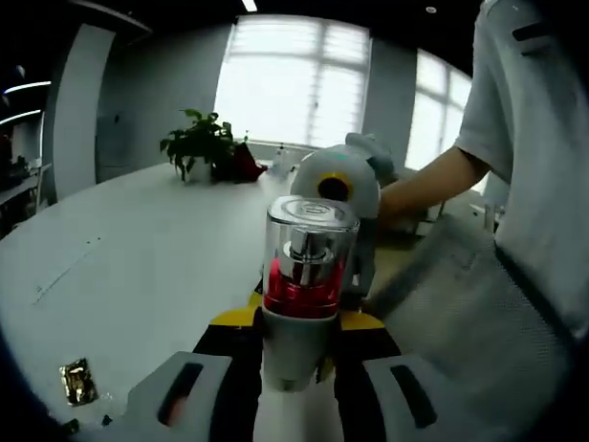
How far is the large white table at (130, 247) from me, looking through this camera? Its depth is about 13 inches.
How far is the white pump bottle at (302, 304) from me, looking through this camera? Its depth is about 3 inches.
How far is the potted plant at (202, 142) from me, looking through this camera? Its depth is about 30 inches.
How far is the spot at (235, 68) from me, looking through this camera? Its depth is about 74 inches.
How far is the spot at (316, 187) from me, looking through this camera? Its depth is about 6 inches.
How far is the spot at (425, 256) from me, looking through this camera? Its depth is about 9 inches.
